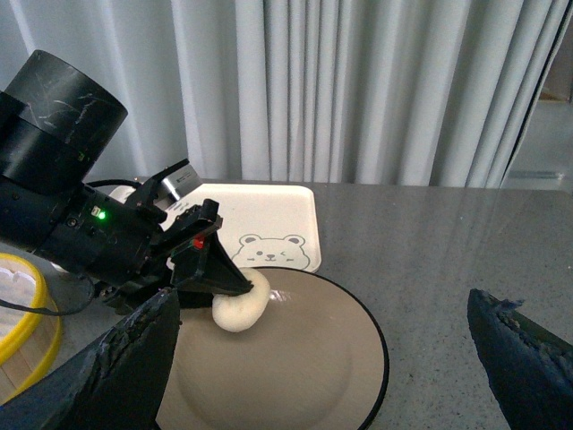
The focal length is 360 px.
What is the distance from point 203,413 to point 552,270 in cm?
50.1

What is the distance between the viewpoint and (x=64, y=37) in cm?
62.4

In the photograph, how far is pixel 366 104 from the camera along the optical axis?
0.667 meters

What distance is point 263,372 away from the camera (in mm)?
335

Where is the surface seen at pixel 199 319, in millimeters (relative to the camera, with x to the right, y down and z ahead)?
(-90, 103, 367)

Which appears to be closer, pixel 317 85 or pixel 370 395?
pixel 370 395

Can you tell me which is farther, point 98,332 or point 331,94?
point 331,94

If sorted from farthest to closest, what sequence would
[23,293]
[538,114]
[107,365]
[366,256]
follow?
[538,114] > [366,256] > [23,293] > [107,365]

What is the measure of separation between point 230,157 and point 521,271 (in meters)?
0.558

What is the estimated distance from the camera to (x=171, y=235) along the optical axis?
0.272 m

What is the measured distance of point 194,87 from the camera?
2.093 feet

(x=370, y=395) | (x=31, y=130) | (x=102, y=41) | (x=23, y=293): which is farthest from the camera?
(x=102, y=41)

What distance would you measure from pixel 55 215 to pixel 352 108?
0.566 meters

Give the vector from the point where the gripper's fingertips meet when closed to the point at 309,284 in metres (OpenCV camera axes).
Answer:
(0.018, 0.051, 0.304)

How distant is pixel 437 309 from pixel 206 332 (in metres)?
0.272

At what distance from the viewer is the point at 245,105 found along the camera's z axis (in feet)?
2.168

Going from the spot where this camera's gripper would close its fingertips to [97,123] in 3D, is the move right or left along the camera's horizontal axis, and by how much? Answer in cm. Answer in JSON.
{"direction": "left", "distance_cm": 12.9}

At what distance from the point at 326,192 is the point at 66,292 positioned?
1.545 ft

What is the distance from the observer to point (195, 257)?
27.0 cm

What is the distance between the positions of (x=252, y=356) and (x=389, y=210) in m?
0.407

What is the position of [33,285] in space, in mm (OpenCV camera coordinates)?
(-269, 70, 375)

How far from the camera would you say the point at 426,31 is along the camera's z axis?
1.966ft

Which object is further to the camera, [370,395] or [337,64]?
[337,64]

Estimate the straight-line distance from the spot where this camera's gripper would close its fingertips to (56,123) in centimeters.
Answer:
20.1

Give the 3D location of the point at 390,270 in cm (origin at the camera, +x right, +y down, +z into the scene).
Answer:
(14.4, 7.1, 49.4)

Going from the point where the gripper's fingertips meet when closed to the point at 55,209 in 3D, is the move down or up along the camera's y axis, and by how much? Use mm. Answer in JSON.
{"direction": "up", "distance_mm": 29}

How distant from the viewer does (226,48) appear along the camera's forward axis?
2.072ft
